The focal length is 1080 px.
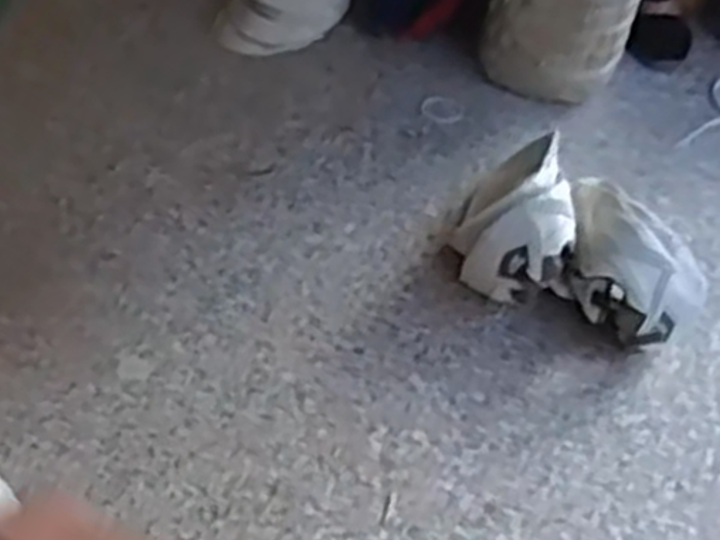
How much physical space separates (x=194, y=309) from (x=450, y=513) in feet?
1.088

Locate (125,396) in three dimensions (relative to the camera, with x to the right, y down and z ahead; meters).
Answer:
(-0.229, 0.123, 1.027)

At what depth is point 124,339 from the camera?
1.073 metres

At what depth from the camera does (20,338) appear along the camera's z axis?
41.64 inches

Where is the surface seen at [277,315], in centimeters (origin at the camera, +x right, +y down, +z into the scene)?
(-9.1, 4.8, 114.1)

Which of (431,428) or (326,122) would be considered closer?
(431,428)

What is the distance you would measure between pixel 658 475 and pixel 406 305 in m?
0.297

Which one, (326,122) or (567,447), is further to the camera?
(326,122)

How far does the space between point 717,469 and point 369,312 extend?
36.6 cm

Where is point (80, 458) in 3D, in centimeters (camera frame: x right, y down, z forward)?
(-26.0, 17.5, 97.4)

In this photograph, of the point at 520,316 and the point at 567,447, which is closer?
the point at 567,447

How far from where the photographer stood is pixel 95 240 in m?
1.165

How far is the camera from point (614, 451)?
3.601 ft

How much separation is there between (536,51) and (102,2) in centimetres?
60.4

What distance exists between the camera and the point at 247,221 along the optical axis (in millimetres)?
1236

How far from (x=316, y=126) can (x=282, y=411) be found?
0.454 meters

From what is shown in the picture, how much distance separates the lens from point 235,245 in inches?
47.43

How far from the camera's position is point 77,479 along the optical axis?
37.78 inches

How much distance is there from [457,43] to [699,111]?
339 millimetres

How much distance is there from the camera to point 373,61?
4.971 feet

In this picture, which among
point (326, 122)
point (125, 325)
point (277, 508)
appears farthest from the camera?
point (326, 122)

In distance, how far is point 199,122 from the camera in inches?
52.21

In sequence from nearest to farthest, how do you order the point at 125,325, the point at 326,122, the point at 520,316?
the point at 125,325, the point at 520,316, the point at 326,122
